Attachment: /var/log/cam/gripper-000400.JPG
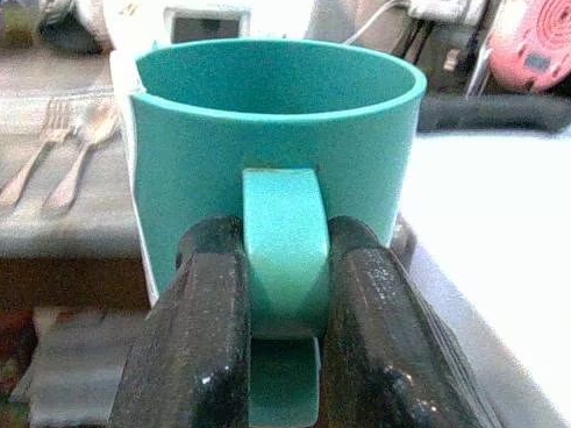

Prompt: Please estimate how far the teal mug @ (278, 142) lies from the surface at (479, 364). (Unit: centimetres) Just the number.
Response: 20.7

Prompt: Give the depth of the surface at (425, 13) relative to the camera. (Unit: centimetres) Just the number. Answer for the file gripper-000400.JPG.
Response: 70.6

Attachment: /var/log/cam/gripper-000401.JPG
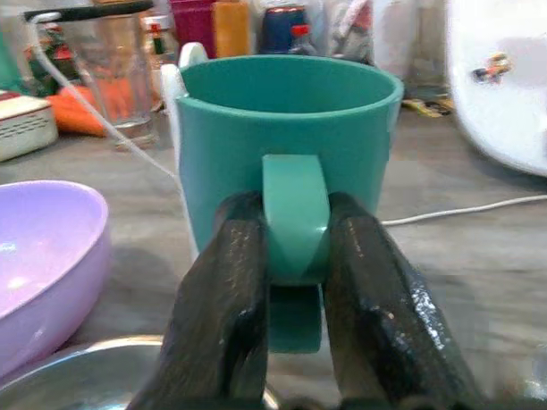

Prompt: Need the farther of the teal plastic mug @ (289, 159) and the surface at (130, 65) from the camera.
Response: surface at (130, 65)

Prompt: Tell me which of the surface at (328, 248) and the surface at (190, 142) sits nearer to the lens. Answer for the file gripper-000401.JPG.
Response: surface at (328, 248)

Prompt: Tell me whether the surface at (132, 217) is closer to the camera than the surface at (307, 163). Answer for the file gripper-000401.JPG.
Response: no

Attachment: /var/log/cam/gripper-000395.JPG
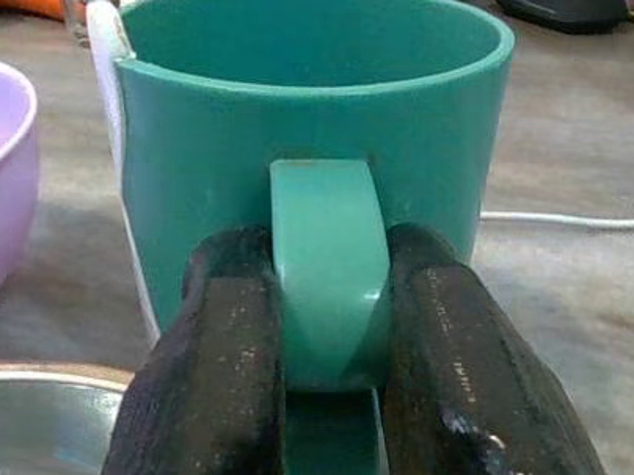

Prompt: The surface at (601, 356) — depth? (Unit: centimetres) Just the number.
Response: 18.2

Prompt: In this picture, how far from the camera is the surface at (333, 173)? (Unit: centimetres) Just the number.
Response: 9.2

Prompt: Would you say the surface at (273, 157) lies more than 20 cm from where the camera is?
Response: no

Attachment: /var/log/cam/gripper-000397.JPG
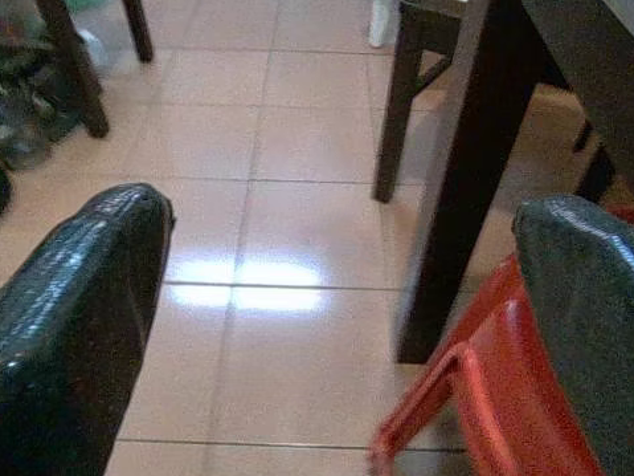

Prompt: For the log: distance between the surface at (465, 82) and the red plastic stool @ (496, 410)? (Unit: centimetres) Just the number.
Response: 29.0

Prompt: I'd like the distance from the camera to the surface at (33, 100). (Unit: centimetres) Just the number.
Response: 115.6

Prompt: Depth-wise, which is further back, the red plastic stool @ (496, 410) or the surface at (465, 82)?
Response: surface at (465, 82)

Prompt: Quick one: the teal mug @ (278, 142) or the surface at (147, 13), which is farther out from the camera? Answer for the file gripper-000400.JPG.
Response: surface at (147, 13)

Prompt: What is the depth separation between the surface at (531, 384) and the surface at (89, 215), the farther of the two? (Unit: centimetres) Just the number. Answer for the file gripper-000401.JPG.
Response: 5.9

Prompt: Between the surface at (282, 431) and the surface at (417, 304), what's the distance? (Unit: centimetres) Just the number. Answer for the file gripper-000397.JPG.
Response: 29.4

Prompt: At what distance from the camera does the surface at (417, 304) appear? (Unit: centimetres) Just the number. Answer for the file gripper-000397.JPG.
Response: 76.9

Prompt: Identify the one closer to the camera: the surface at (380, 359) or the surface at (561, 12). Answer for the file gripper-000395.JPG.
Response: surface at (380, 359)

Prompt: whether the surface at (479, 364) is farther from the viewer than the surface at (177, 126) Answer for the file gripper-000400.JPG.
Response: yes

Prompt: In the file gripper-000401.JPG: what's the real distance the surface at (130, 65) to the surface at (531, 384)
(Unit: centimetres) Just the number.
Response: 43.9

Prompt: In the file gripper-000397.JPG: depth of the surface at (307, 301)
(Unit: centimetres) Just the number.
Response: 99.9

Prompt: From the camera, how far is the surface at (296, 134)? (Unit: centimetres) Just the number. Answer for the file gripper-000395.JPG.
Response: 9.4

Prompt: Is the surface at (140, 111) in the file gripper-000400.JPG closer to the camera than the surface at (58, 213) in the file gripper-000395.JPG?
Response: yes

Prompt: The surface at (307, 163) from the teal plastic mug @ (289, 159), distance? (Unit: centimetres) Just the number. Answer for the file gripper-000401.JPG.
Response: 0.5

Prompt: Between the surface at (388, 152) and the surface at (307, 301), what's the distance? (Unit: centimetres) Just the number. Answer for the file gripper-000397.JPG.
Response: 33.1

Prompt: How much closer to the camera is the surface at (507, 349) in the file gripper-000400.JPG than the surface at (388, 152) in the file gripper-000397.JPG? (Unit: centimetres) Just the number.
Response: 81.3

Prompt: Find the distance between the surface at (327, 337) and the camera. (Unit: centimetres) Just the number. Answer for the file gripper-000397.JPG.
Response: 95.3

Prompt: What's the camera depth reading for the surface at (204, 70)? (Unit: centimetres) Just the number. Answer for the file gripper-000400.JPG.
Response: 15.5

